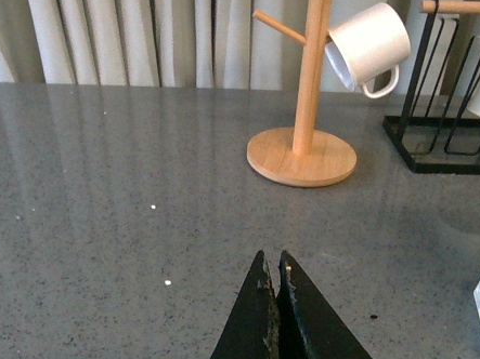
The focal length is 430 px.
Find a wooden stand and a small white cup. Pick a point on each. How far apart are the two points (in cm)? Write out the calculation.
Wooden stand: pixel (301, 155), depth ≈ 49.7 cm
Small white cup: pixel (368, 45), depth ≈ 42.0 cm
Offset in the image plane ≈ 11.7 cm
Depth offset = 49.7 - 42.0 = 7.7 cm
Straight-line distance = √(offset in the image plane² + depth offset²) = √(11.7² + 7.7²) = 14.0 cm
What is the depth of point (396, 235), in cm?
39.8
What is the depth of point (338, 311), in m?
0.32
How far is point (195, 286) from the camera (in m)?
0.34
